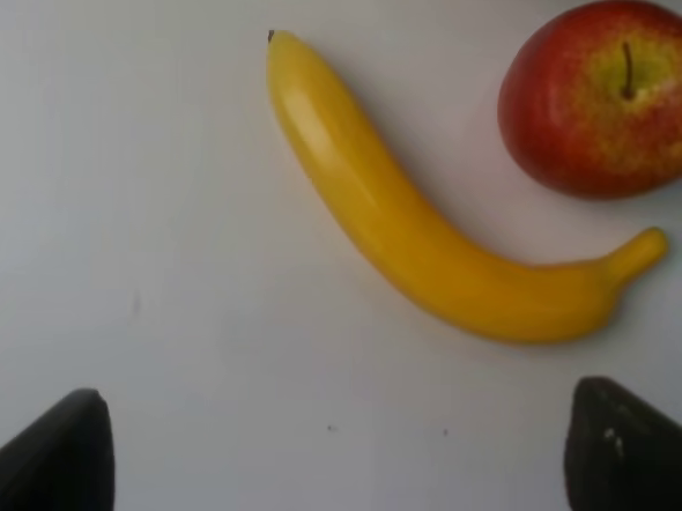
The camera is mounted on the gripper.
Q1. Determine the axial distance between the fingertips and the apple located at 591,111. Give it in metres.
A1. 0.154 m.

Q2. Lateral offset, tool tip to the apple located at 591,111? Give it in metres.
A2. 0.097 m right.

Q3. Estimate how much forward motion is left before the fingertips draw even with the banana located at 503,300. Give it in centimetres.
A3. 14.7 cm.

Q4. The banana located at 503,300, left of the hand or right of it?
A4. Right.

